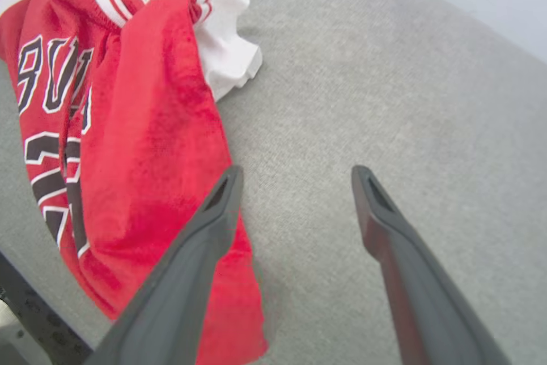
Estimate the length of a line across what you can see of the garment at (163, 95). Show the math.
Actual span ~ 19.5 cm
Endpoints: (22, 147), (262, 60)
Span in the image = sqrt((262 - 22)**2 + (147 - 60)**2) = 255 px
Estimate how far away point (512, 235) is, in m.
0.230
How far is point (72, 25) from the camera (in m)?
0.214
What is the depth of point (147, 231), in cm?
16.0
